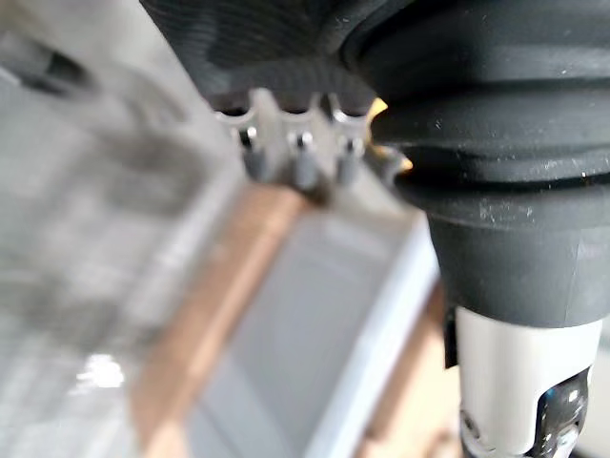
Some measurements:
[request] Q: distance between point (102, 420) and point (84, 318) in centimetres? Digits only.
[reply] 23.7
[request] what is distance of point (488, 62) to the camera
Give it in centimetres. Digits only.
[reply] 5.1
[request] I need the actual distance from point (119, 322) to point (488, 62), not the on-screen one. Give it in centimetres. Digits only.
[reply] 69.0
[request] depth from camera for point (84, 318)
Give it in centimetres. Digits only.
[reply] 52.5
[request] What's the camera depth reading for point (164, 412) in centimetres? Digits only.
[reply] 46.0
[request] whether point (75, 278) is farther from the viewer than point (272, 68)
[reply] Yes
[request] So how far away from us is point (119, 322) in this picture in centimetres? Digits only.
[reply] 56.8
